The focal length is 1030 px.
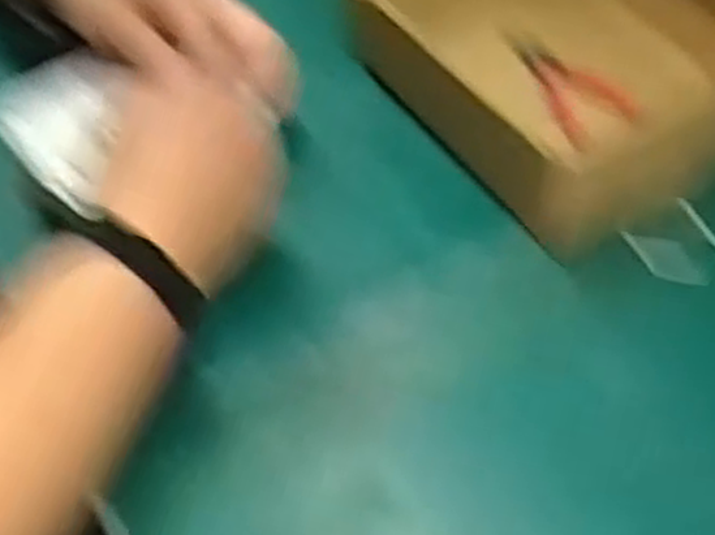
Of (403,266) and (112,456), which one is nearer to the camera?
(112,456)

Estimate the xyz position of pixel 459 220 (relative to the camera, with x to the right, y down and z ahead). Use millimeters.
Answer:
(55, -26, 560)

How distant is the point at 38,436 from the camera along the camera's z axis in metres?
0.38

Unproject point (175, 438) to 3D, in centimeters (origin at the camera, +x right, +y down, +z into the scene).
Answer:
(-8.7, 8.2, 50.3)

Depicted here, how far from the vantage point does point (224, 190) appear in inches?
20.40

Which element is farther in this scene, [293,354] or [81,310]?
[293,354]

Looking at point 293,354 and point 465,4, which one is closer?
point 293,354

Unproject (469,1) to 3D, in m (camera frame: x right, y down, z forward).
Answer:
(0.070, -0.167, 0.648)

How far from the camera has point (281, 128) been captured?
1.977 ft

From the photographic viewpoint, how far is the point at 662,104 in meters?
0.54

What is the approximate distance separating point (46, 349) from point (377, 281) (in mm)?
190

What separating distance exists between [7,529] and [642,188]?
35.2 cm

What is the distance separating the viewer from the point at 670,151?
0.54 metres

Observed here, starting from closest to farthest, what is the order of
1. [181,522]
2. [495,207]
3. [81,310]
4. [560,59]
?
1. [81,310]
2. [181,522]
3. [495,207]
4. [560,59]

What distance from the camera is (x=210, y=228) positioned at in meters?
0.51

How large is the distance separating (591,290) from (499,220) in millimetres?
63

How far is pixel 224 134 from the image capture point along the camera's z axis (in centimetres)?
52.6

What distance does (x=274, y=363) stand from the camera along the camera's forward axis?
51.7 cm

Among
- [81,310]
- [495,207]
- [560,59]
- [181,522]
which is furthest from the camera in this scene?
[560,59]

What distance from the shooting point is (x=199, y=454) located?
502 millimetres

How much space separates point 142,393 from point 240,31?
24.3 centimetres

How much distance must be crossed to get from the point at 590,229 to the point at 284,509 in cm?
21.4

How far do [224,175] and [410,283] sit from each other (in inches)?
4.28
